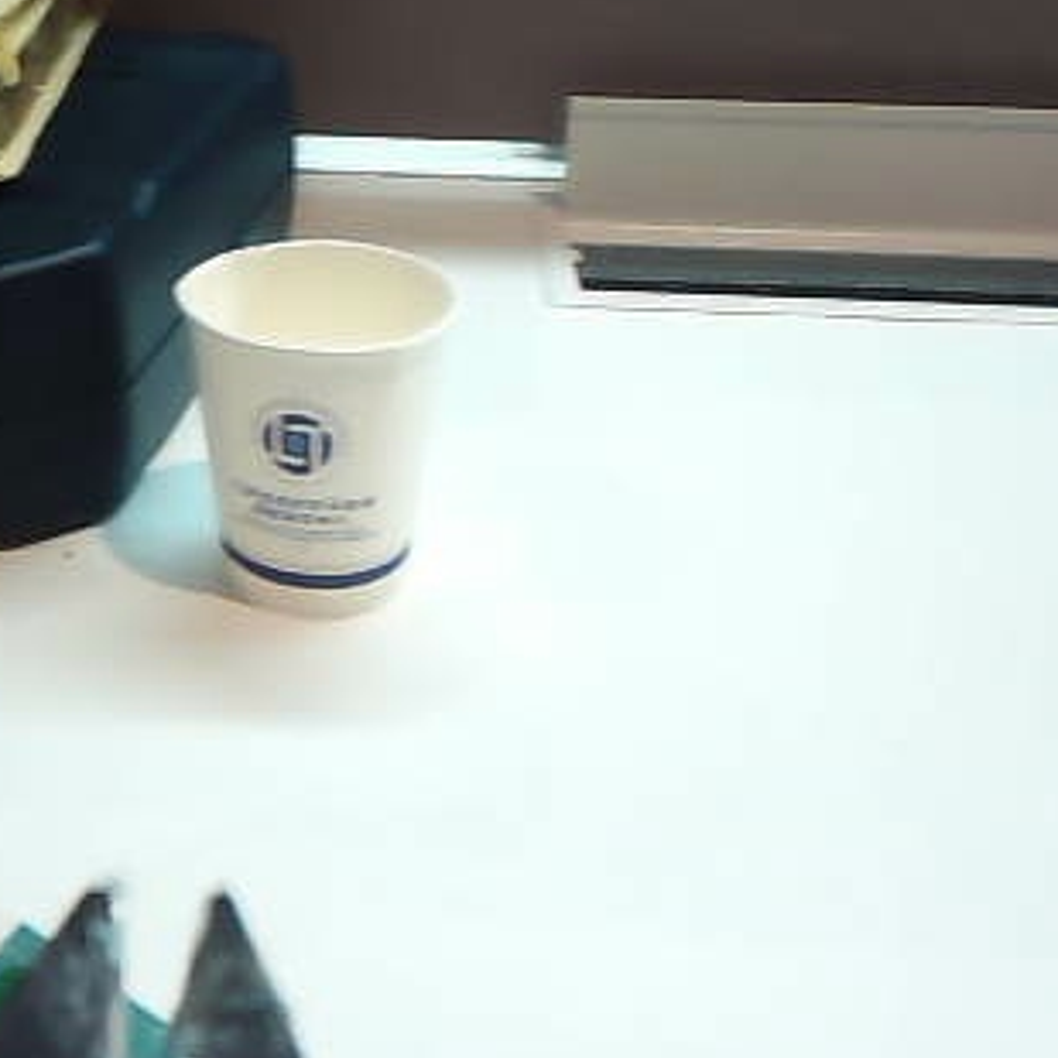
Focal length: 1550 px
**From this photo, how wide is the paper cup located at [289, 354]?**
Best guess: 2.3 in.

